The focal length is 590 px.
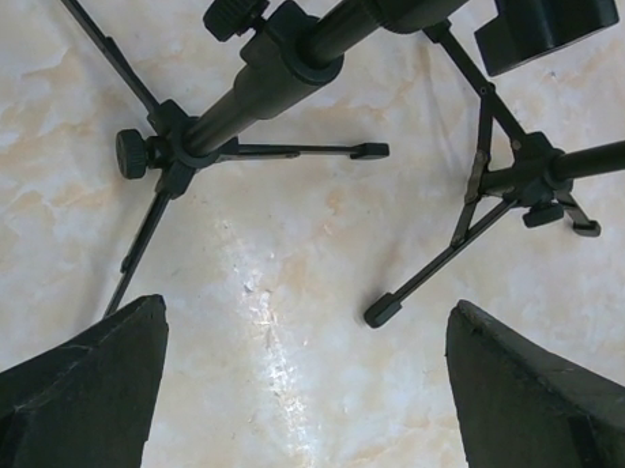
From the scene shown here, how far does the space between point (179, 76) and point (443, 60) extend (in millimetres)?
175

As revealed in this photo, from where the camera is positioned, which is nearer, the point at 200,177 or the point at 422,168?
the point at 200,177

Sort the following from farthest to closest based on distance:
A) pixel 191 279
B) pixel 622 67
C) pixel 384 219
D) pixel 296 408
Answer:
pixel 622 67 → pixel 384 219 → pixel 296 408 → pixel 191 279

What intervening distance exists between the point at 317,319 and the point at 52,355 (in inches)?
9.03

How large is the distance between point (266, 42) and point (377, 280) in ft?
0.69

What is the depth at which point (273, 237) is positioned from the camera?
31.6 cm

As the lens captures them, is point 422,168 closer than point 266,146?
No

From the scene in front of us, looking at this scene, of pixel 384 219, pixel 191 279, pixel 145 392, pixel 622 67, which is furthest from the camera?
pixel 622 67

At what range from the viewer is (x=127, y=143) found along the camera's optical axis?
25.1 cm

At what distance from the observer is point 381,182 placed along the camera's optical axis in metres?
0.35

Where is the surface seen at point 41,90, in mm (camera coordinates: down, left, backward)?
(-66, 125, -268)

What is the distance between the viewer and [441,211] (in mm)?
370

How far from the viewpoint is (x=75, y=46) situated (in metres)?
0.28

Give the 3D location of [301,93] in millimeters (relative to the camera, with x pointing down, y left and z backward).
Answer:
(-39, 3, -163)

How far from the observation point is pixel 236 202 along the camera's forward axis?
308mm

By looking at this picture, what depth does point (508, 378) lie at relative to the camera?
0.10 metres

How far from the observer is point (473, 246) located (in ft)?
1.25

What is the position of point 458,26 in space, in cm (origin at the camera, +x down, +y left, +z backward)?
(-13.6, -9.5, -38.7)

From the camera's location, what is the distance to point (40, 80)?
0.880ft

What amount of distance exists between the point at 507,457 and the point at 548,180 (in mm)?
240

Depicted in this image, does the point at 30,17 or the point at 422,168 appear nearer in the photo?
the point at 30,17

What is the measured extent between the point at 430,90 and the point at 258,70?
0.759 feet

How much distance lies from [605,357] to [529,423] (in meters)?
0.39
